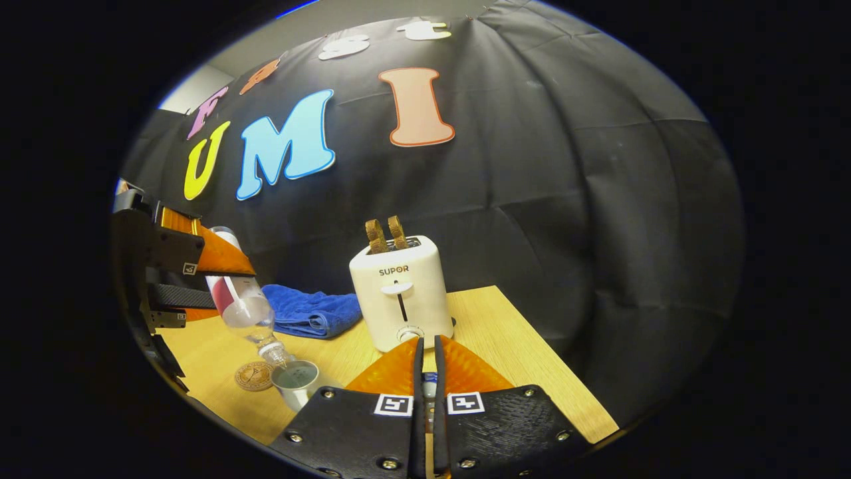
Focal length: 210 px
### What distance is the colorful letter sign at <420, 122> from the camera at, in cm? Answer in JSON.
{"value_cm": 43.6}

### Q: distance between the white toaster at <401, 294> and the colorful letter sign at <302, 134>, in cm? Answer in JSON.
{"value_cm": 50.2}

